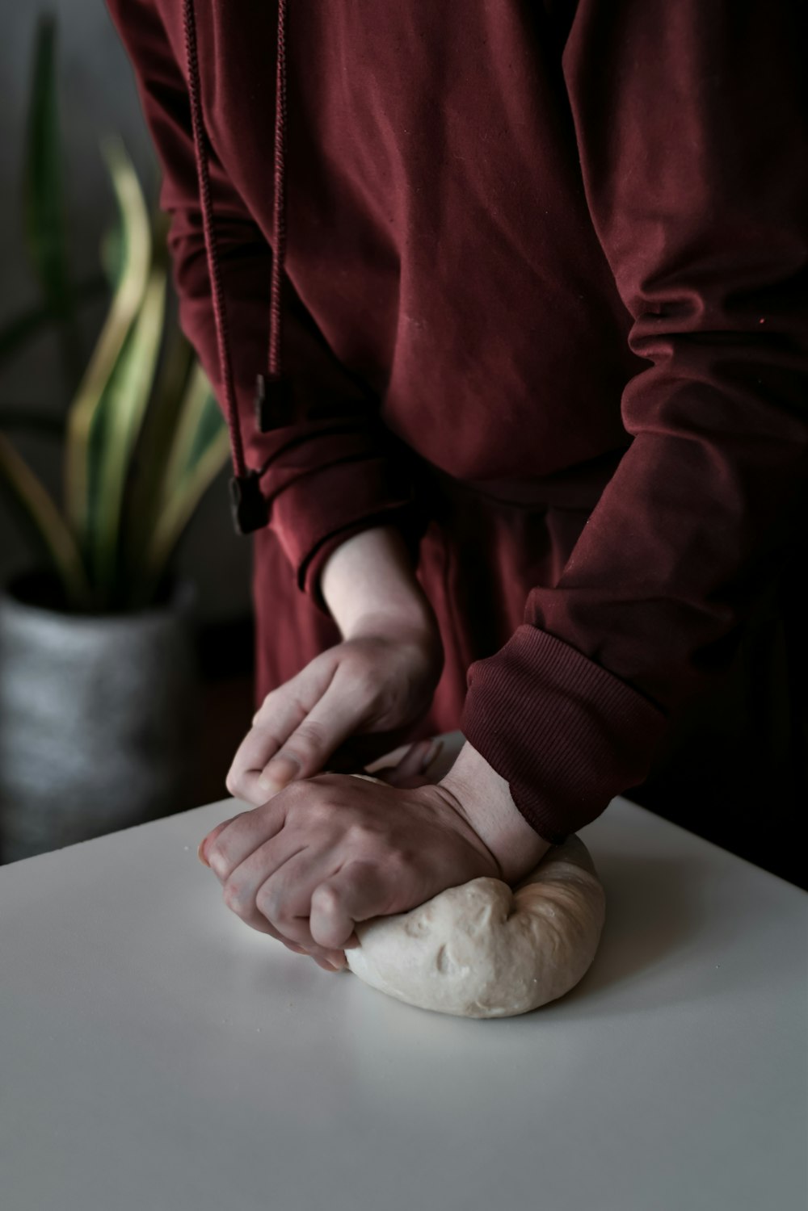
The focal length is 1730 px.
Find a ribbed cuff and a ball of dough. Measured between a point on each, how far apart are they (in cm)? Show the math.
Ribbed cuff: pixel (557, 731), depth ≈ 80.7 cm
Ball of dough: pixel (490, 940), depth ≈ 79.9 cm
Difference in the image plane ≈ 10.1 cm
Depth difference = 80.7 - 79.9 = 0.8 cm
Total distance = sqrt(difference in the image plane^2 + depth difference^2) = sqrt(10.1^2 + 0.8^2) = 10.1 cm
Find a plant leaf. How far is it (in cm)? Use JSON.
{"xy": [108, 332], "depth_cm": 172.5}
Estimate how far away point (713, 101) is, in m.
0.727
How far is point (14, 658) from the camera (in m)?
1.770
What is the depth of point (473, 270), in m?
0.908
